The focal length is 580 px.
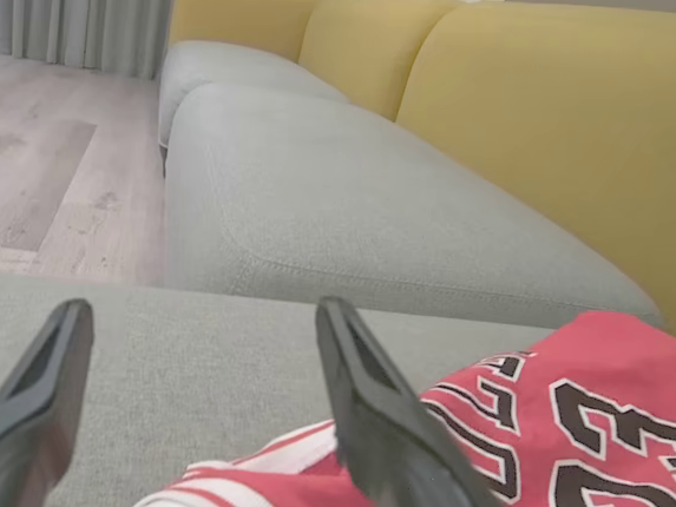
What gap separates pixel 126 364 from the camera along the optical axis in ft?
0.96

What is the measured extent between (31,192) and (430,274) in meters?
1.17

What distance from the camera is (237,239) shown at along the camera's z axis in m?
0.62

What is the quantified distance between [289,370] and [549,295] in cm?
44.7

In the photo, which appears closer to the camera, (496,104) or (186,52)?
(496,104)

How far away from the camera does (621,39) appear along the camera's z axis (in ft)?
3.35

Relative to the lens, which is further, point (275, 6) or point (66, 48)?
point (66, 48)

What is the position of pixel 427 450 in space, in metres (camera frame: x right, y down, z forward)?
(0.011, 0.024, 0.075)

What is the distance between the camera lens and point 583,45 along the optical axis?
3.578 ft

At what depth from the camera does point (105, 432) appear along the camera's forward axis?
24.0cm

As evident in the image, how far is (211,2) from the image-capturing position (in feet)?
8.39

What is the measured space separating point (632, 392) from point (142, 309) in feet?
0.92

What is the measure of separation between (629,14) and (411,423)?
3.875 ft

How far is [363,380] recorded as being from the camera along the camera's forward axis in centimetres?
8.5

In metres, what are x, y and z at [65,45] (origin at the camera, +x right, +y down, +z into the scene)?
(-1.597, -1.253, 3.180)

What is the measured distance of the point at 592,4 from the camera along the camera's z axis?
5.074 feet

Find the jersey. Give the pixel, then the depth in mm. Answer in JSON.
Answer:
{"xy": [624, 480], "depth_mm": 287}

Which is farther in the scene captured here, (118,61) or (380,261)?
(118,61)
